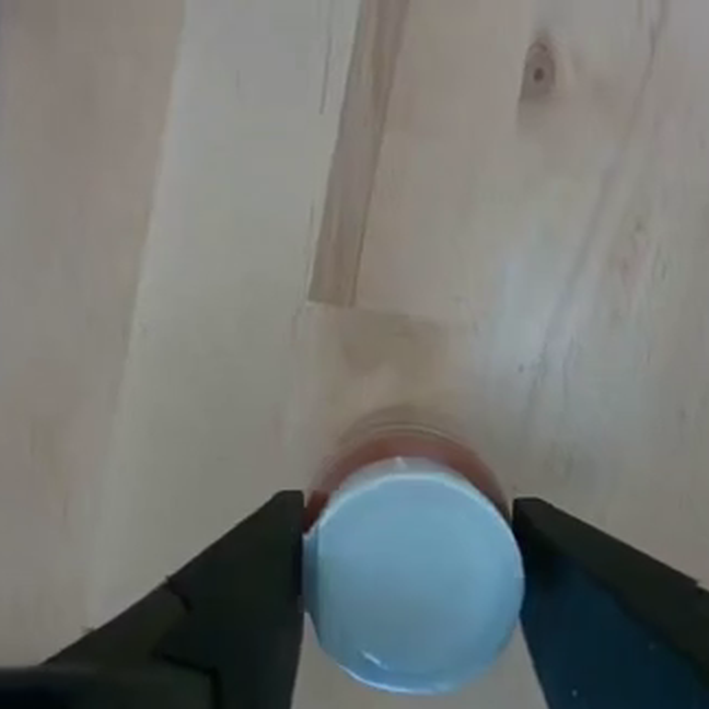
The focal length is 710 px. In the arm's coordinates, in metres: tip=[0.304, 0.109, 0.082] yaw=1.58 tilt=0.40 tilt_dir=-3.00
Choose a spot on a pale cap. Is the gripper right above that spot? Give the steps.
Pale cap: pixel (410, 585)
Where the gripper would land: (411, 524)
Gap right in the picture ≈ -0.001 m
Gap up in the picture ≈ -0.005 m
Picture right, in the arm's axes = (cos(yaw), sin(yaw)) = (cos(1.58), sin(1.58)) = (-0.009, 1.000)
Picture up, in the arm's axes = (-sin(yaw), cos(yaw)) = (-1.000, -0.009)
Move = gap right · picture right + gap up · picture up = -0.001 · (-0.009, 1.000) + (-0.005) · (-1.000, -0.009) = (0.005, -0.001) m
New position = tip + move = (0.304, 0.109) + (0.005, -0.001) = (0.309, 0.108) m
Length of the move = √(0.005² + (-0.001)²) = 0.005 m
Lined up (within 0.02 m)? 0.005 < 0.02, so yes
